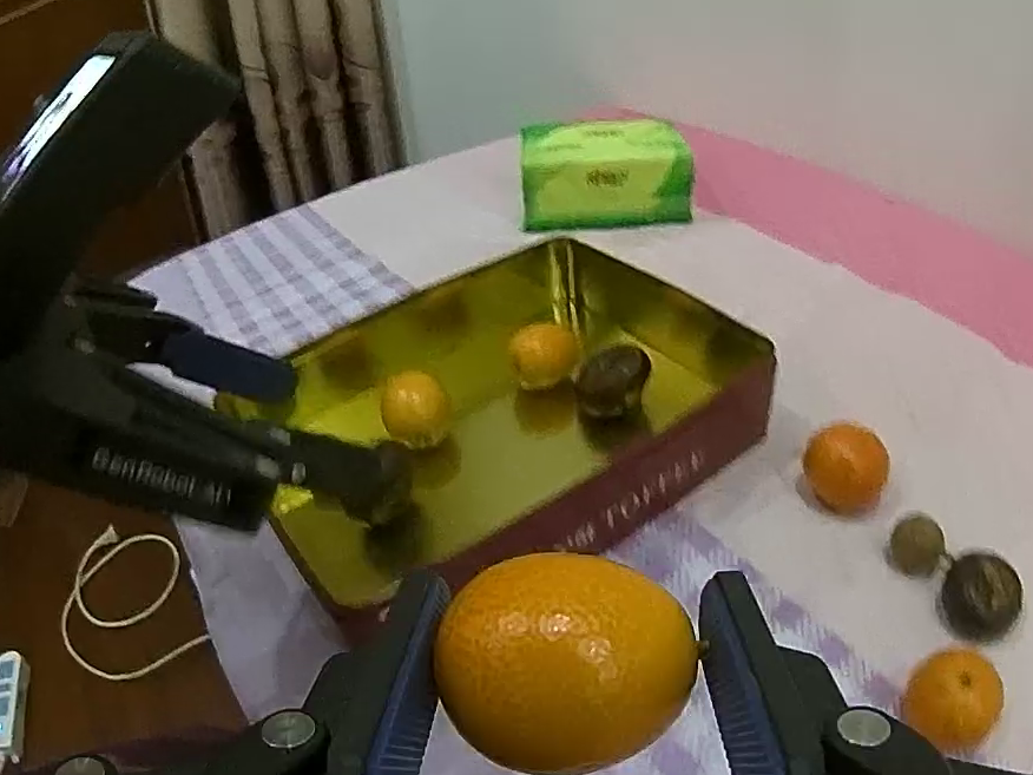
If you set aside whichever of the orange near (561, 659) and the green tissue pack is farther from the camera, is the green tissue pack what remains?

no

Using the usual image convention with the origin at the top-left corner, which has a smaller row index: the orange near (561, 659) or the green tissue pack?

the green tissue pack

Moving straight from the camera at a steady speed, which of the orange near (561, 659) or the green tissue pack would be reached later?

the green tissue pack

